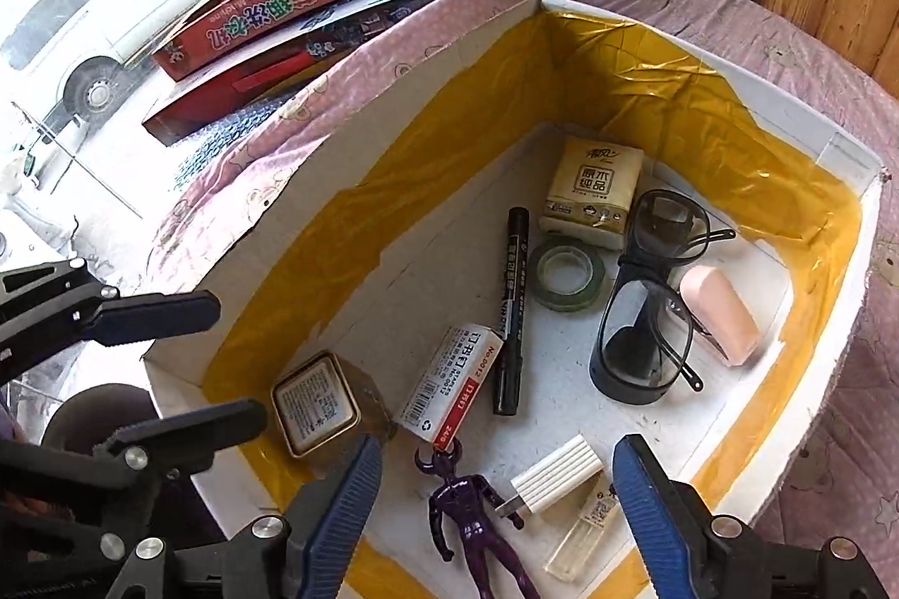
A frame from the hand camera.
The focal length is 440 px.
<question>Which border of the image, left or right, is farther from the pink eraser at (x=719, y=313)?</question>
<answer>left</answer>
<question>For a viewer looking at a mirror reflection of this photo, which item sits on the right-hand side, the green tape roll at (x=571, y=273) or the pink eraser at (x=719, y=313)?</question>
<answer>the green tape roll</answer>
